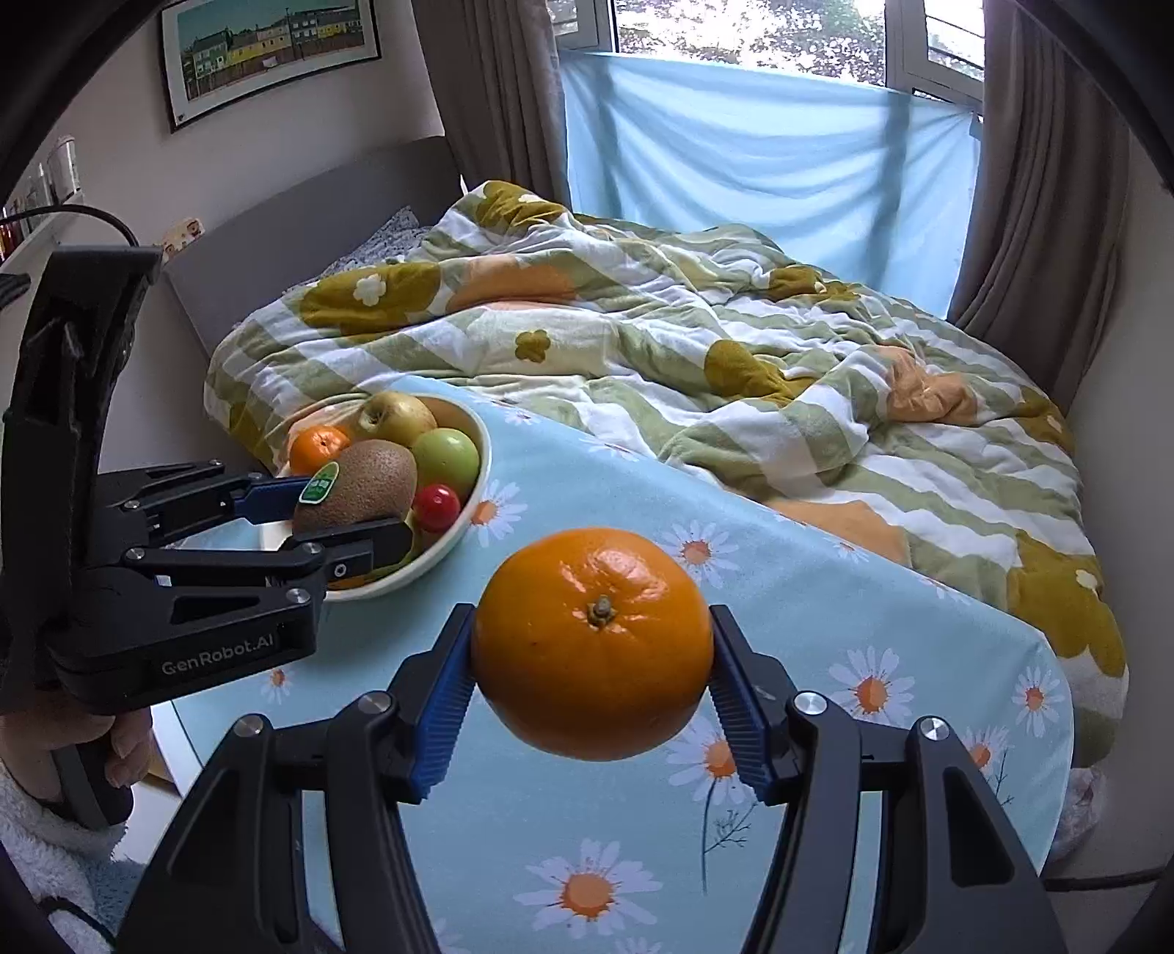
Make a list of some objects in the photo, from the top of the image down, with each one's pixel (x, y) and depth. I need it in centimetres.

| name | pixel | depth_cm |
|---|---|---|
| patterned pillow | [403, 232] | 115.8 |
| grey bed headboard | [242, 264] | 84.3 |
| cream bowl | [447, 413] | 35.2 |
| green striped duvet | [861, 415] | 57.7 |
| green apple | [400, 418] | 30.4 |
| green apple | [447, 456] | 28.7 |
| red cherry tomato | [436, 507] | 26.1 |
| light blue cloth | [687, 852] | 17.1 |

